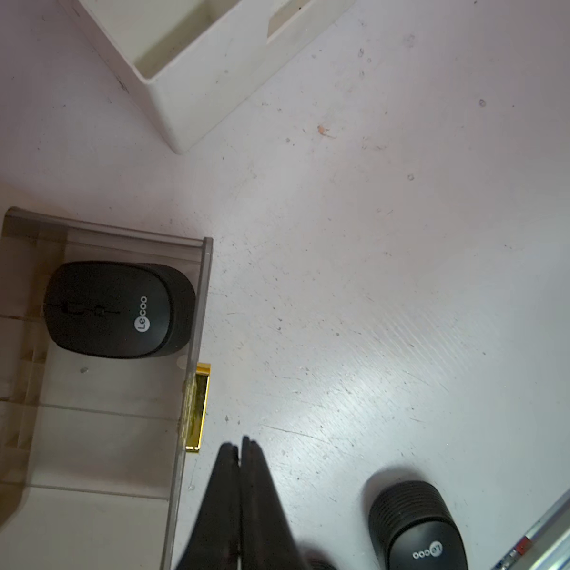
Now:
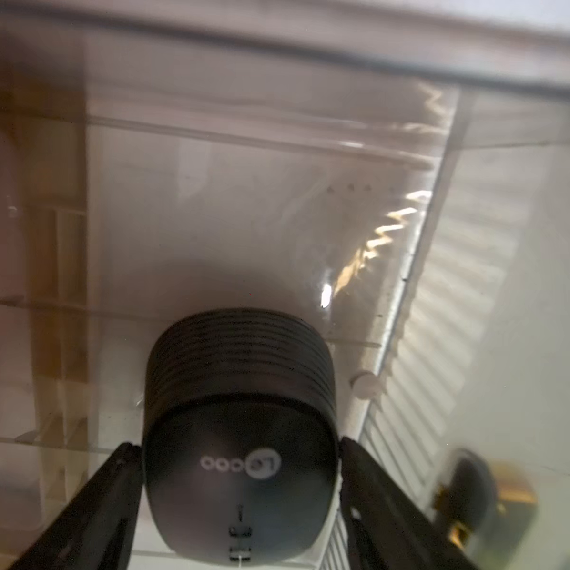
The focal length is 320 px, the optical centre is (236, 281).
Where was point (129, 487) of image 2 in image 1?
on the gripper
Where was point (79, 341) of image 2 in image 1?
[38, 352]
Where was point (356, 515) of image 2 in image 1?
on the gripper
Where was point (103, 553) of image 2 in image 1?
on the gripper
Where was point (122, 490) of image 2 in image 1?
on the gripper
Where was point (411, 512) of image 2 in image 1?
on the gripper
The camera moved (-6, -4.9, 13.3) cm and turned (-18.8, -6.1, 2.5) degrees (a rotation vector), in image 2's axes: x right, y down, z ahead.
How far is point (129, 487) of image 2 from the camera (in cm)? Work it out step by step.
Same point in image 1: it moves with the camera, so can't triangulate
Depth ≈ 9.0 cm
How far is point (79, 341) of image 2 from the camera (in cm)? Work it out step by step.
Same point in image 1: (38, 352)
Lens distortion: small
With the camera's turn undone = (38, 352) rotated by (18.8, 6.1, -2.5) degrees = (87, 252)
Parallax in y = 252 - 341 = -89 px
Pixels from centre = 252 - 281 = -29 px
Depth = (focal length · move down - pixels from centre · move ahead) / parallax = (320 · (-4.9) - (-29) · 13.3) / (-89) = (-1568 - (-385.7)) / (-89) = -1182.3 / (-89) = 13.3 cm
